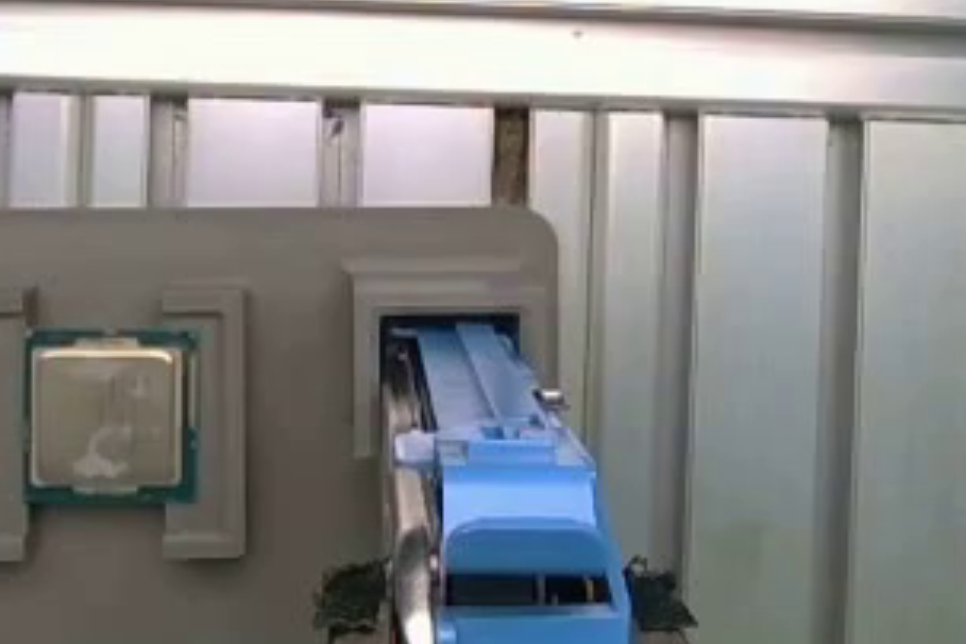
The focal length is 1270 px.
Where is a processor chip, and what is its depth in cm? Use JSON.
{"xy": [109, 422], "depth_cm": 27.0}
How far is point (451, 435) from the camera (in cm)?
16.8
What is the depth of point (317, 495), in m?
0.283
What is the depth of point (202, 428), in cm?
27.3
